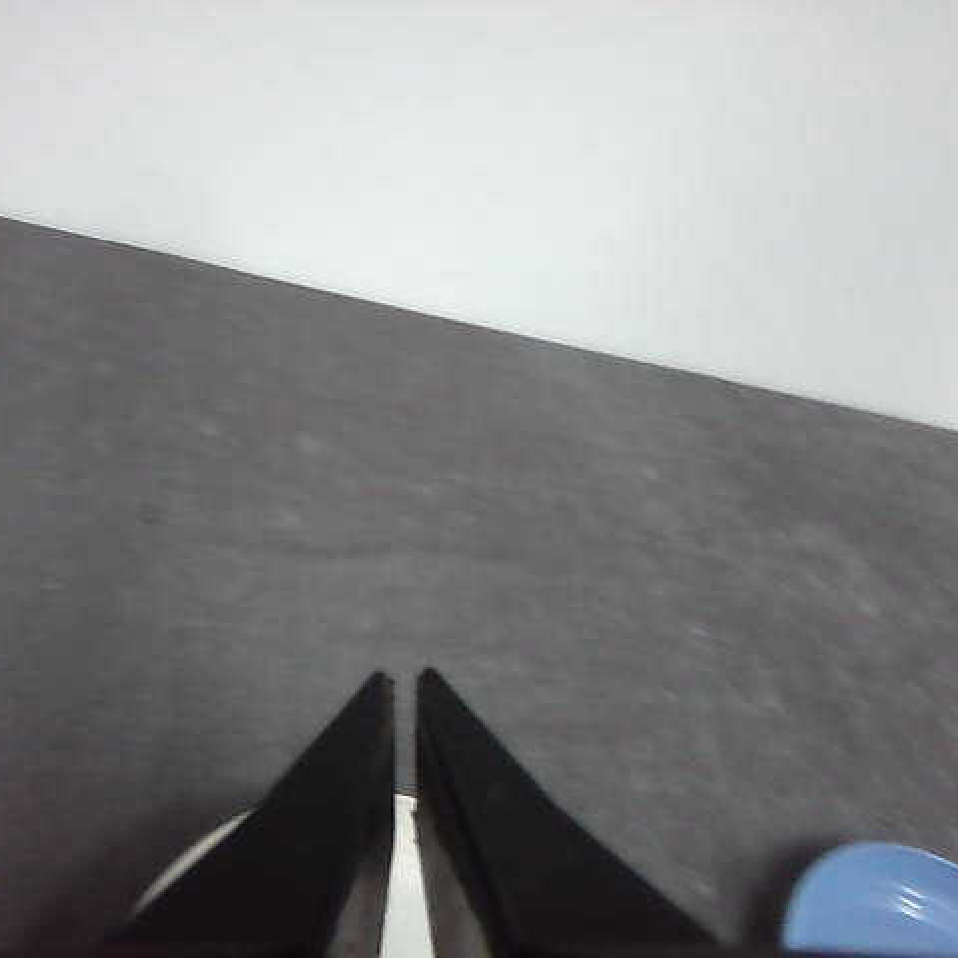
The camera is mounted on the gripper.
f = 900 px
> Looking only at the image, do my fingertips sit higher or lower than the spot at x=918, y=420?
Lower
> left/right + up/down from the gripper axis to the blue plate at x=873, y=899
Right by 227 mm / down by 278 mm
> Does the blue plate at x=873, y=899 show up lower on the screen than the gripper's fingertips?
Yes
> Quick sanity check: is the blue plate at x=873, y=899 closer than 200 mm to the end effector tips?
No
